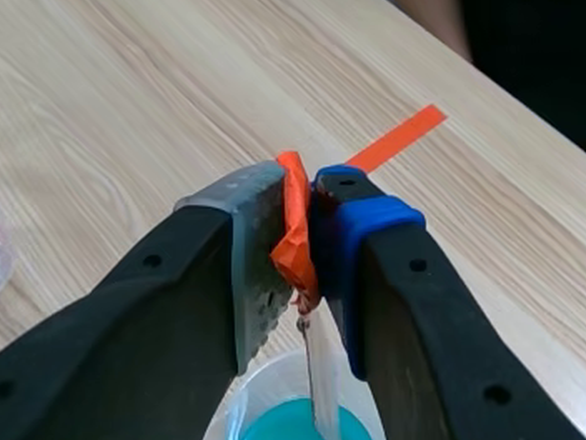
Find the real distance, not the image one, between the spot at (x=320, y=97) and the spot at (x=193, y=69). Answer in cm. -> 11.2
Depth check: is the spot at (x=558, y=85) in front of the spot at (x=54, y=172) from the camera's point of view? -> No.
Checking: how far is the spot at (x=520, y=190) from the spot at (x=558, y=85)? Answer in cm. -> 21.0
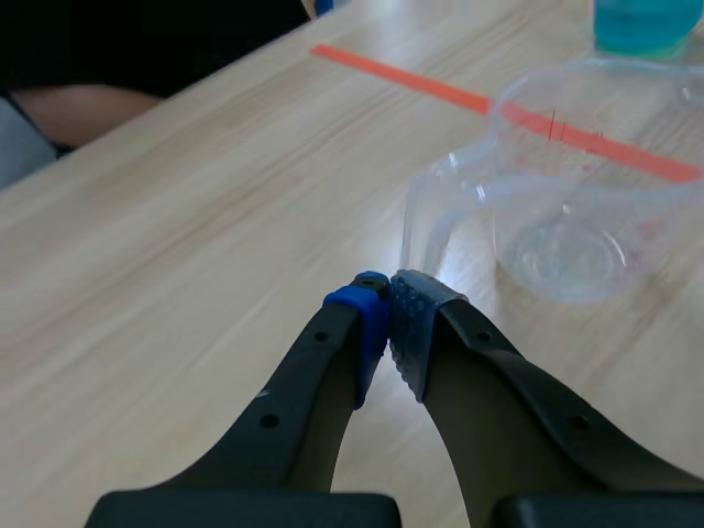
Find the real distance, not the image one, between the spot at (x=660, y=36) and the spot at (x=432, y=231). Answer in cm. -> 24.8
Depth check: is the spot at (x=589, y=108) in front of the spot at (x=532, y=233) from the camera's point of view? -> No.
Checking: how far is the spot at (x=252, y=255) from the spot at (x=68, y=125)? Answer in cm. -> 38.9
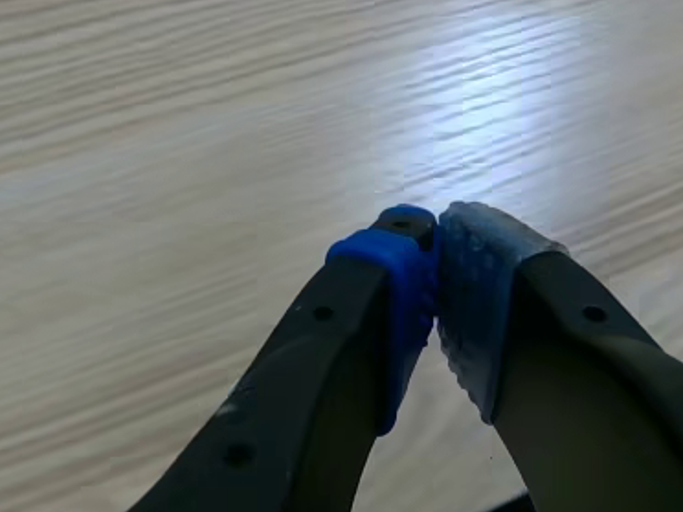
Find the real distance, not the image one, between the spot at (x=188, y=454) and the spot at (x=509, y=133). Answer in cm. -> 15.4
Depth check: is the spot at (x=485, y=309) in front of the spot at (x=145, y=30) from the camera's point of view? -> Yes.
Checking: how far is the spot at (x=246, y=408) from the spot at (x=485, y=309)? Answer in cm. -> 4.4
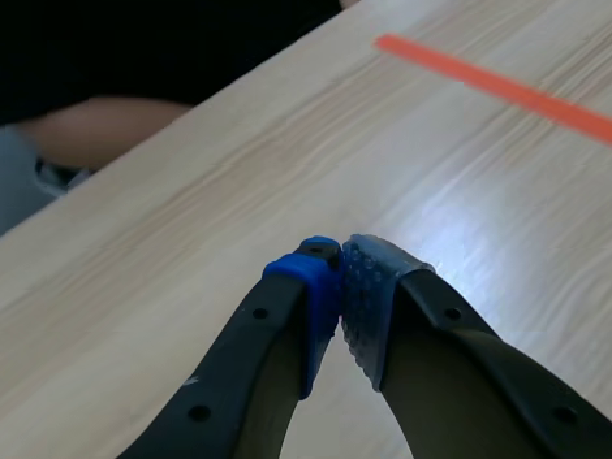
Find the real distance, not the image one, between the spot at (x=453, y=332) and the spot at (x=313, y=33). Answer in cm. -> 43.5
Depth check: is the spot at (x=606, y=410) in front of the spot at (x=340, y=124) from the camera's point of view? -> Yes.
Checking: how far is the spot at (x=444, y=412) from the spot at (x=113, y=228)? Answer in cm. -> 32.5
